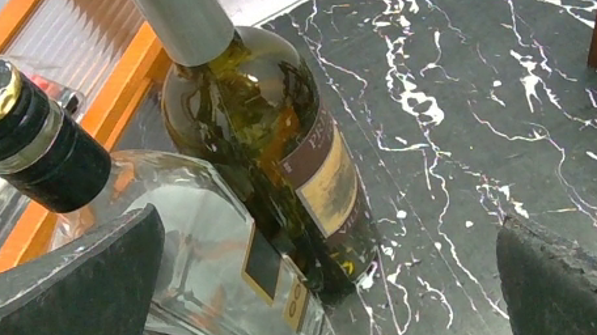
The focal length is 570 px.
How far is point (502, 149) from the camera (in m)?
0.424
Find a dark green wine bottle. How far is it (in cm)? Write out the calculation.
Position in the image: (245, 114)
Edge pixels: (167, 127), (275, 35)
Size in the image = sqrt((275 - 167)^2 + (127 - 35)^2) = 142 px
Actual size: about 6.3 cm
Depth = focal length * actual size / size in the image = 570 * 6.3 / 142 = 25.3 cm
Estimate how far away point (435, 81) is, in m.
0.473
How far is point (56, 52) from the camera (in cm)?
36.3
